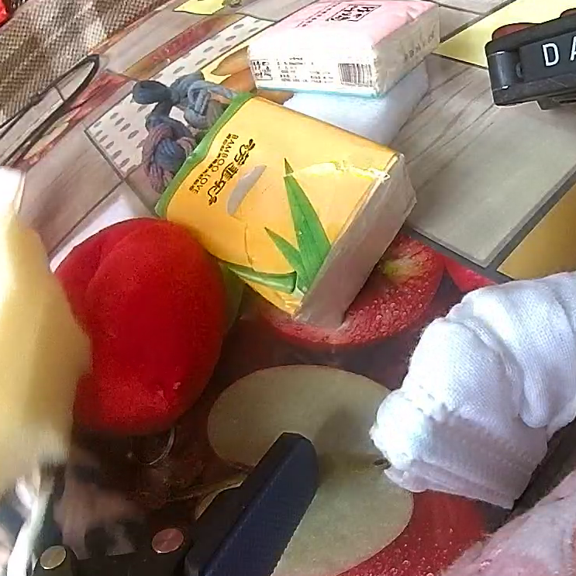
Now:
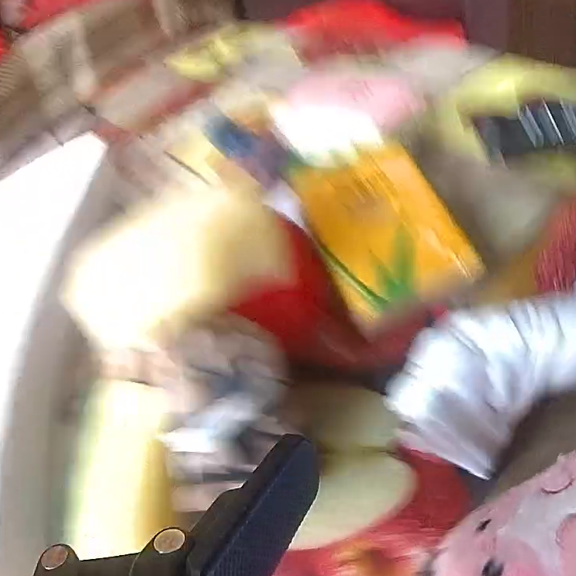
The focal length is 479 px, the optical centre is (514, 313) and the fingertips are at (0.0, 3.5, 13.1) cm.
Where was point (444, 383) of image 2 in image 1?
[453, 391]
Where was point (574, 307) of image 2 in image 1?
out of view
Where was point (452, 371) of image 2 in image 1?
[464, 375]
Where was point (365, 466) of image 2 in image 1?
[351, 489]
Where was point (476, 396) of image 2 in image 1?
[499, 407]
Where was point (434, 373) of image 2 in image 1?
[438, 378]
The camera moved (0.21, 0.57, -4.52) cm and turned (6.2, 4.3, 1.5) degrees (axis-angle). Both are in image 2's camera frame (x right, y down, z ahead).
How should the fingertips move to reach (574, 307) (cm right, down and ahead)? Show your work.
Same point in image 1: out of view, so can't triangulate
Depth by eye ≈ 14.9 cm
Right of the camera = (x - centre x) · depth / focal length = (574 - 514) · 14.9 / 479 = 1.9 cm
Down from the camera = (y - centre y) · depth / focal length = (307 - 313) · 14.9 / 479 = -0.2 cm
Offset = (right, down, depth) - fingertips = (1.9, -0.2, 14.9) - (0.0, 3.5, 13.1) = (1.9, -3.7, 1.8) cm
Would closing now pinch that exact spot? no
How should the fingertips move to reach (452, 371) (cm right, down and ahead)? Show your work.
Same point in image 1: (464, 375)
Lens distortion: small
With the camera's turn undone = (464, 375) rotated by (-6.2, -4.3, -1.5) degrees = (428, 431)
Disparity in y = 431 - 371 = 60 px
Pixels from centre = 431 - 313 = 118 px
Depth = (focal length · move down - pixels from centre · move ahead) / disparity = (479 · 0.57 - 118 · (-4.52)) / 60 = (273.03 - (-533.36)) / 60 = 806.39 / 60 = 13.4 cm
Right of the camera = (x - centre x) · depth / focal length = (452 - 514) · 13.4 / 479 = -1.7 cm
Down from the camera = (y - centre y) · depth / focal length = (371 - 313) · 13.4 / 479 = 1.6 cm
Offset = (right, down, depth) - fingertips = (-1.7, 1.6, 13.4) - (0.0, 3.5, 13.1) = (-1.7, -1.9, 0.3) cm
Would closing now pinch that exact spot? maybe
